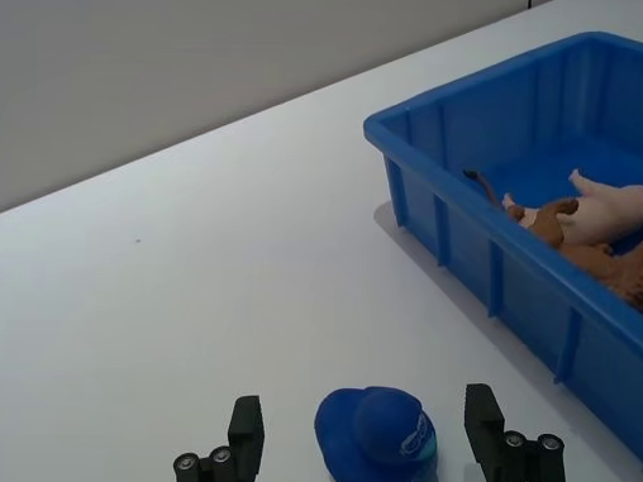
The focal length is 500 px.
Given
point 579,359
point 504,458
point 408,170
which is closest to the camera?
point 504,458

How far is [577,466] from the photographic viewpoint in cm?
19.4

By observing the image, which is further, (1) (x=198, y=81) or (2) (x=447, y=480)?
(1) (x=198, y=81)

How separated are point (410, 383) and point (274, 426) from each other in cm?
6.9

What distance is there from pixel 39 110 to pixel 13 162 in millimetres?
55

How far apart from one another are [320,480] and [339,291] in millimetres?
110

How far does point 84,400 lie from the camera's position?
278 mm

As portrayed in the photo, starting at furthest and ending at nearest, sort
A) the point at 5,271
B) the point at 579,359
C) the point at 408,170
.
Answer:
the point at 5,271
the point at 408,170
the point at 579,359

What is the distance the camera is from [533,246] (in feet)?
0.625

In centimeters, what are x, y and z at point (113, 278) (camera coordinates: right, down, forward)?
(-14.7, 2.7, 35.5)

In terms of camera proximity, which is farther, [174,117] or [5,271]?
[174,117]

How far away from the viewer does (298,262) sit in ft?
1.068

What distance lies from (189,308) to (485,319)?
178 millimetres

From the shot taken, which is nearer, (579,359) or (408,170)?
(579,359)

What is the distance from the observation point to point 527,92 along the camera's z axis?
12.82 inches

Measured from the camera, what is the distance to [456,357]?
0.804 feet

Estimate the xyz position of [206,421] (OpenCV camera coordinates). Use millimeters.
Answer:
(-57, 91, 251)

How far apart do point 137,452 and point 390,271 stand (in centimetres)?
16.6

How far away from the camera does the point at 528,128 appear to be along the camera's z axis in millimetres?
342

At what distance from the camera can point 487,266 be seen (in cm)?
22.9

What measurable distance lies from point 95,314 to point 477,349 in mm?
241

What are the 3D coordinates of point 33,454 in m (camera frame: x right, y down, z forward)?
(-0.148, 0.110, 0.258)

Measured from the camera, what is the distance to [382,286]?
29.3 cm
